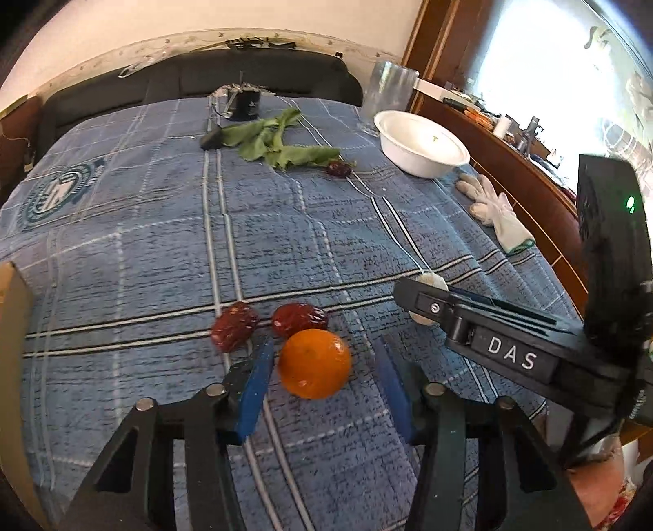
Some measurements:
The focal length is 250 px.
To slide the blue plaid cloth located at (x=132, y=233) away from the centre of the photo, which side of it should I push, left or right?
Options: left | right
right
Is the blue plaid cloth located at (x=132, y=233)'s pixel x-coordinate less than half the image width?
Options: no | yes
yes
